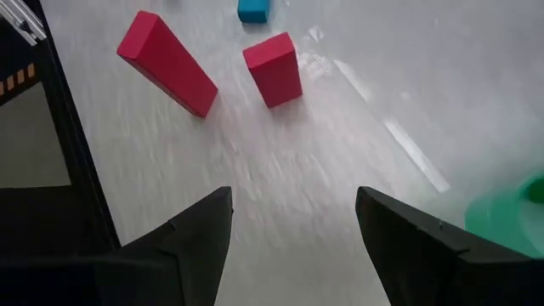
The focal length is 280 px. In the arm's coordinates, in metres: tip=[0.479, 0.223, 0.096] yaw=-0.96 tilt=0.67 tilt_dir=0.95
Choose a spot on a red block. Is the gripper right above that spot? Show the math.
Red block: pixel (151, 49)
Spot straight below the gripper: (320, 213)
Error right in the image ≈ -0.082 m
Error up in the image ≈ 0.087 m
Image right, in the arm's axes = (cos(yaw), sin(yaw)) = (cos(-0.96), sin(-0.96)) = (0.574, -0.819)
Image up, in the arm's axes = (-sin(yaw), cos(yaw)) = (0.819, 0.574)
Move = error right × image right + error up × image up = -0.082 × (0.574, -0.819) + 0.087 × (0.819, 0.574) = (0.024, 0.117) m
New position = tip + move = (0.479, 0.223) + (0.024, 0.117) = (0.503, 0.340) m
Length of the move = √(0.024² + 0.117²) = 0.119 m
Lined up (within 0.02 m)? 0.119 ≥ 0.02, so no
